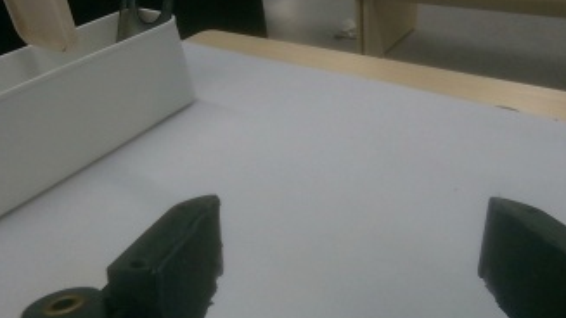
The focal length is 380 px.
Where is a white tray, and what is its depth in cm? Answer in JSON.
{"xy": [49, 106], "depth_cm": 32.1}
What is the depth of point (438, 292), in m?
0.232
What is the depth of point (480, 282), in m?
0.234
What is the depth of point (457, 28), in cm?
221.3
